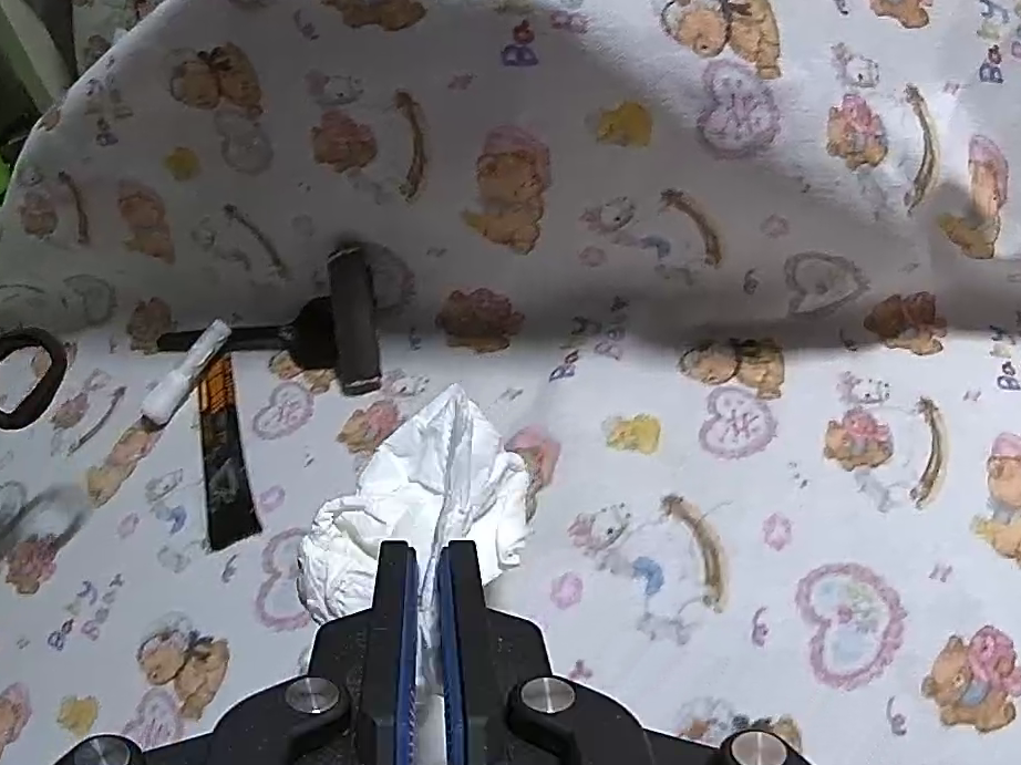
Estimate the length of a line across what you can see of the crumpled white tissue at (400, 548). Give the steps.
Actual size ≈ 5.5 cm
Opposite edges: (318, 626), (507, 449)
Size in pixels = sqrt((507 - 318)^2 + (626 - 449)^2) = 259 px
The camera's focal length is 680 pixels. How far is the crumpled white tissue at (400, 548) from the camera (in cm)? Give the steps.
Depth = focal length * actual size / size in pixels = 680 * 5.5 / 259 = 14.4 cm
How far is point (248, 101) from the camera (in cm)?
21.5
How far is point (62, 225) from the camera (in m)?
0.282
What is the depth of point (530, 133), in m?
0.192
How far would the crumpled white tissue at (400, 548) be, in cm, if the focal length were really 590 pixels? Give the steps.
Depth = focal length * actual size / size in pixels = 590 * 5.5 / 259 = 12.5 cm
